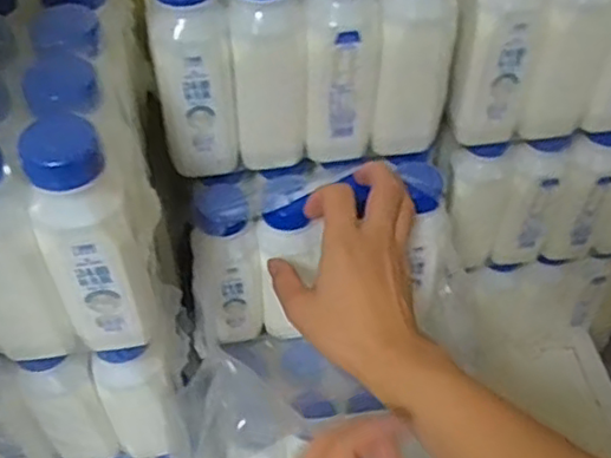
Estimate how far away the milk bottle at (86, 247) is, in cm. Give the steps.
Edge pixels: (46, 115), (124, 349)
Real size ≈ 13.8 cm
Size in the image = √((124 - 46)² + (349 - 115)²) = 247 px
Focal length ≈ 720 px
Distance = focal length × real size / size in the image = 720 × 13.8 / 247 = 40.2 cm
